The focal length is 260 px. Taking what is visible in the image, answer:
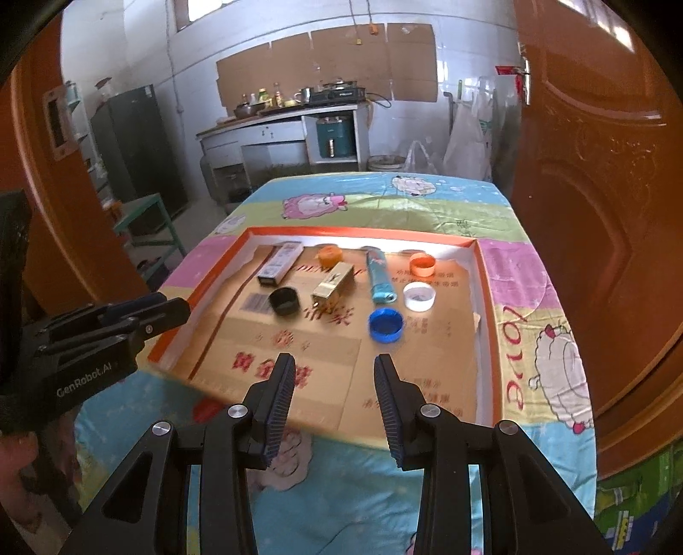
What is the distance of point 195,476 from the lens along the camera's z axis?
14.9cm

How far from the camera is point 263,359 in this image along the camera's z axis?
0.736 feet

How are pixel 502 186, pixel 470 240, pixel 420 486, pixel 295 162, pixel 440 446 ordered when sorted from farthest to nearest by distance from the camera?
pixel 295 162, pixel 502 186, pixel 470 240, pixel 420 486, pixel 440 446

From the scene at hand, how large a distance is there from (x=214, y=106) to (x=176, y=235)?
4.523 ft

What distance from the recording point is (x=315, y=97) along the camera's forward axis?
1.228m

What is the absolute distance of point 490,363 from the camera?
17.7 cm

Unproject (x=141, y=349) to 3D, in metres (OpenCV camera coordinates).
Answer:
(-0.111, 0.032, 0.117)

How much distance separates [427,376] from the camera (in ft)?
0.634

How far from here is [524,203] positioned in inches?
27.82

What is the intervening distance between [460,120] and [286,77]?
1371 mm

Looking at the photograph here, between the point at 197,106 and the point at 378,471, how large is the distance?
2.841 metres

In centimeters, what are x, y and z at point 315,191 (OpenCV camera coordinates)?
(-4.4, -20.4, 50.2)

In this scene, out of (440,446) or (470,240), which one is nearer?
(440,446)

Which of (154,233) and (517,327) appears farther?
(154,233)

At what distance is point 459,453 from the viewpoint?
0.056m

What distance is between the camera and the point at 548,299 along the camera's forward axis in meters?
0.232

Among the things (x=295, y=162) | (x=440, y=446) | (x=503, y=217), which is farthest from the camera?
(x=295, y=162)

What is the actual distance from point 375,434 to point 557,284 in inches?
26.81

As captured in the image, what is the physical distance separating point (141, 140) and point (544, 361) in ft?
9.388

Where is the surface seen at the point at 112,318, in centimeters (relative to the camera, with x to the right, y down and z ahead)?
(-15.8, 1.8, 13.5)

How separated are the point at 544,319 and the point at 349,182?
1.423ft

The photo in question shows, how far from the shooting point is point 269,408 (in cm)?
7.9

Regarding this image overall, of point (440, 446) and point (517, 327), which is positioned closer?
point (440, 446)
